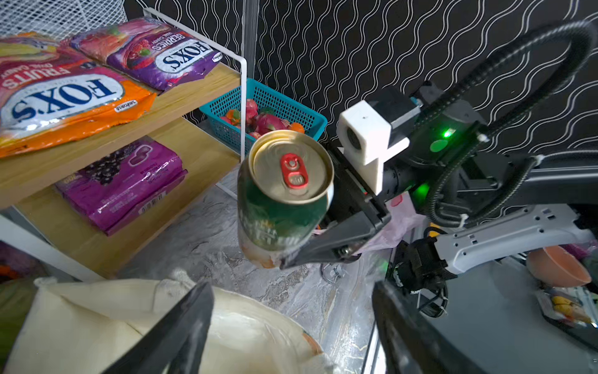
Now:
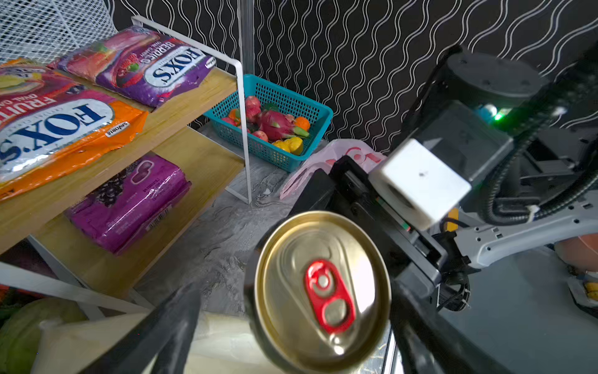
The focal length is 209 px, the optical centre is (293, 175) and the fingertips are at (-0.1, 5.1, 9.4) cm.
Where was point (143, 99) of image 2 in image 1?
[151, 82]
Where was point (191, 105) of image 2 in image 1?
[196, 93]
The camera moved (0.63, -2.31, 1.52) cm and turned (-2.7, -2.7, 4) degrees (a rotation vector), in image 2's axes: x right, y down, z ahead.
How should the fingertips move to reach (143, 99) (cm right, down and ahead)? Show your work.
In image 1: (151, 82)
Lens distortion: small, but non-square pixels can throw off triangulation
Estimated depth ~ 23.5 cm
Right of the camera ~ -17.0 cm
Down from the camera ~ -7.9 cm
From the fingertips = (right, down, depth) - fingertips = (-17.0, -7.9, 23.5) - (-0.1, 5.1, 9.4) = (-16.9, -13.0, 14.1) cm
Would the fingertips close on that exact spot? no
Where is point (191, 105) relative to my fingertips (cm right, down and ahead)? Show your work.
In image 1: (196, 93)
Lens distortion: small, but non-square pixels can throw off triangulation
Estimated depth ~ 26.2 cm
Right of the camera ~ -12.9 cm
Down from the camera ~ -8.2 cm
From the fingertips = (right, down, depth) - fingertips = (-12.9, -8.2, 26.2) - (-0.1, 5.1, 9.4) = (-12.8, -13.3, 16.8) cm
Would the fingertips close on that exact spot? no
